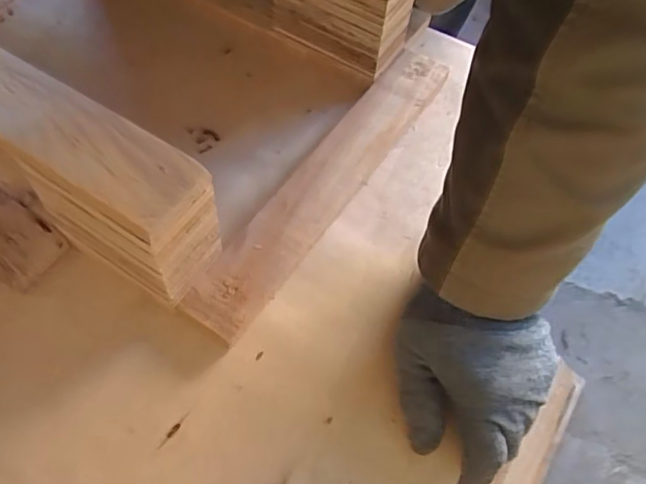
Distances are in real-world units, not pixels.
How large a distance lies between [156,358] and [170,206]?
5.14 inches

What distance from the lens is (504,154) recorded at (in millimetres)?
337

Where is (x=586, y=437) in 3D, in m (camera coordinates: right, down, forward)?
(0.444, 0.333, 0.977)

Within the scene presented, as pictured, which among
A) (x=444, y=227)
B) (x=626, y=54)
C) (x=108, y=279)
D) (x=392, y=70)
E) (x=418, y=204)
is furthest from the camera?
(x=392, y=70)

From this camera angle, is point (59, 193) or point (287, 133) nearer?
point (59, 193)

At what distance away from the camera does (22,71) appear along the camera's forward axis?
37.5cm

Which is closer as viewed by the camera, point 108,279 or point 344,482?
point 344,482

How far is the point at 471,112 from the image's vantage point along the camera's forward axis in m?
0.368

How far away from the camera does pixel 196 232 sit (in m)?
0.370

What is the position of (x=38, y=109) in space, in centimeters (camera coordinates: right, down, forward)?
(-18.8, -8.8, 35.6)

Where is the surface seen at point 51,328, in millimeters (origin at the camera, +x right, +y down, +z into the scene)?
(-201, 64, 399)

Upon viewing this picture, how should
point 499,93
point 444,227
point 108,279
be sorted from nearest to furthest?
point 499,93
point 444,227
point 108,279

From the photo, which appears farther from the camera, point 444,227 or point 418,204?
point 418,204

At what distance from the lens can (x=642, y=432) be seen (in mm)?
1015

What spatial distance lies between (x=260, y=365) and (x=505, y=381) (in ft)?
0.540

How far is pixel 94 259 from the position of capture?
424 mm

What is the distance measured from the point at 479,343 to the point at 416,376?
45mm

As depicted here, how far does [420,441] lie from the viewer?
0.368 metres

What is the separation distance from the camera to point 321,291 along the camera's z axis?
43.1 centimetres

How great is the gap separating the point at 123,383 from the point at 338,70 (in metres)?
0.345

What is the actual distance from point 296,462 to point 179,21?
45.3 cm

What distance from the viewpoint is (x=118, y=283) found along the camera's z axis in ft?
1.378

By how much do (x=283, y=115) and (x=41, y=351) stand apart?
29.0 centimetres
